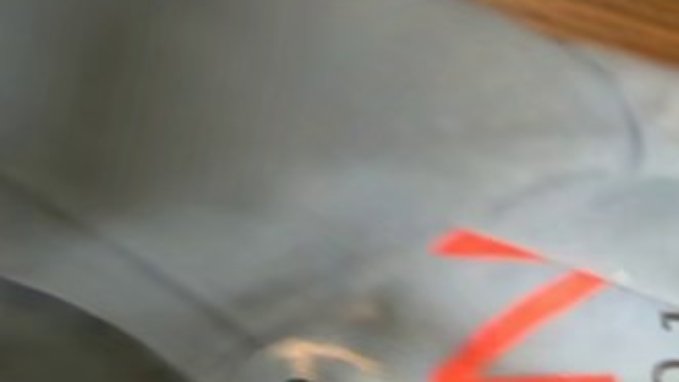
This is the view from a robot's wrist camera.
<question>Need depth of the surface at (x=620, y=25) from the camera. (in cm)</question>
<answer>About 15.0 cm.</answer>
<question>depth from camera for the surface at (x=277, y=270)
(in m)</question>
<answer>About 0.131 m.</answer>
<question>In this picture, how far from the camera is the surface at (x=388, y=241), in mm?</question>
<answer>About 135 mm.</answer>
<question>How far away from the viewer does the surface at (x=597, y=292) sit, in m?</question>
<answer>About 0.160 m.</answer>
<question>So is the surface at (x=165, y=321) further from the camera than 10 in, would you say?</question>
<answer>No.</answer>
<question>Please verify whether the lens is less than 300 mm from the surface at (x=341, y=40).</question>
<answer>Yes.</answer>
